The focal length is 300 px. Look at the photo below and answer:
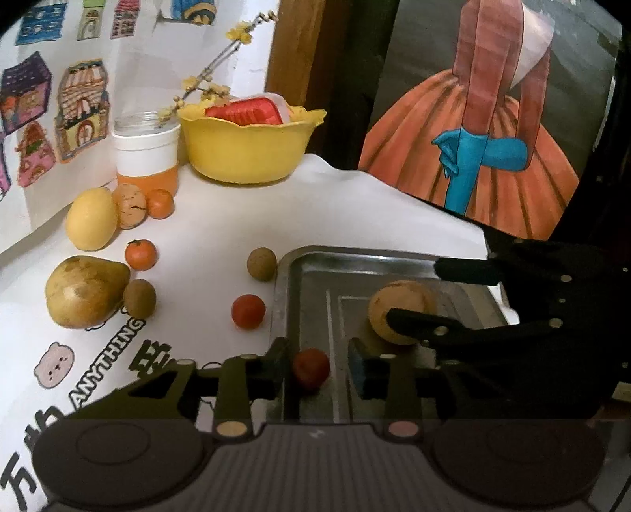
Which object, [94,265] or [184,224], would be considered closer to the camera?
[94,265]

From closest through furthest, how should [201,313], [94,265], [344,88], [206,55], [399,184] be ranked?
[94,265] → [201,313] → [206,55] → [344,88] → [399,184]

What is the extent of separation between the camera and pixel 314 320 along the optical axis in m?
0.22

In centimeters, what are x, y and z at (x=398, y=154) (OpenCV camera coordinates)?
(20.4, -28.4, 65.2)

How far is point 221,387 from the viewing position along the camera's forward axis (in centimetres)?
8.0

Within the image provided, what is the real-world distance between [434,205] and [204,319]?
0.67m

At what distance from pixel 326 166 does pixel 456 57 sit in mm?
420

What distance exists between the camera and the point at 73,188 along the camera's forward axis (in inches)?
8.65

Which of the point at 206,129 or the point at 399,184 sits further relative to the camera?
the point at 399,184

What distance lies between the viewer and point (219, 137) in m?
0.29

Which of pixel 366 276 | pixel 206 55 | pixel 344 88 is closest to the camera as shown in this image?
pixel 366 276

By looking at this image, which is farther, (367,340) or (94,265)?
(367,340)

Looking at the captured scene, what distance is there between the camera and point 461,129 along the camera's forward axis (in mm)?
564

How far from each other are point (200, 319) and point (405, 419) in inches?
6.84

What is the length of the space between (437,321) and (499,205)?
672 mm

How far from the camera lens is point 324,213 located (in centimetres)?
35.6

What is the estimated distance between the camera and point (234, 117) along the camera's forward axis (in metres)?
0.33

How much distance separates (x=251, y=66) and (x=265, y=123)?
8.63 inches

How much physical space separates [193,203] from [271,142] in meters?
0.12

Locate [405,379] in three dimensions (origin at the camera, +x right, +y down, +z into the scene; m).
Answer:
(0.028, 0.034, 0.084)

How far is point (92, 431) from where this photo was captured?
44 mm

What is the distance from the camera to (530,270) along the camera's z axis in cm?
14.4

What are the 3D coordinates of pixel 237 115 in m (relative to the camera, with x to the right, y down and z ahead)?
(-0.101, -0.200, 0.330)
